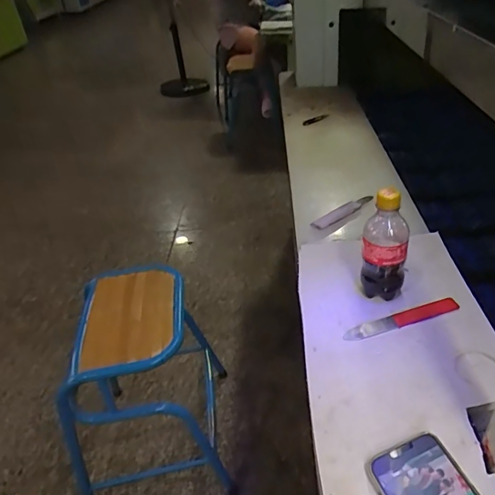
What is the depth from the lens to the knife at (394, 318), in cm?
60.6
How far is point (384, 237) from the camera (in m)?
0.577
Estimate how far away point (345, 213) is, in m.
0.833
